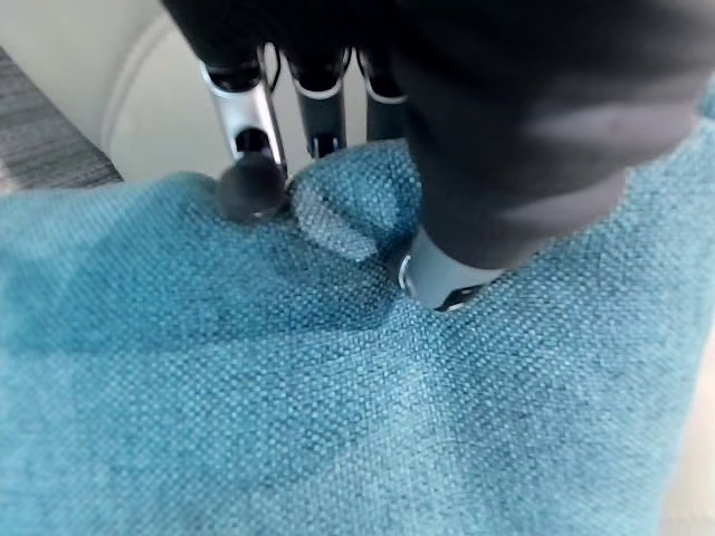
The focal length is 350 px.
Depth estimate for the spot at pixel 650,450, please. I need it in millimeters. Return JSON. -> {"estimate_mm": 115}
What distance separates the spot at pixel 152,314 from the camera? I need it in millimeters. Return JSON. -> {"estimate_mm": 116}
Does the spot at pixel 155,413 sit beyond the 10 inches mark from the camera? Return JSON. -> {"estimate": false}
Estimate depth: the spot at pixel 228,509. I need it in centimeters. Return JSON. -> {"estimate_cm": 10.8}
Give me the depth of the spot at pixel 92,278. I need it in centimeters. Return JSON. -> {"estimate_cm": 11.3}
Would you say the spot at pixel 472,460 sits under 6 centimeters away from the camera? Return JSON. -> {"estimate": false}
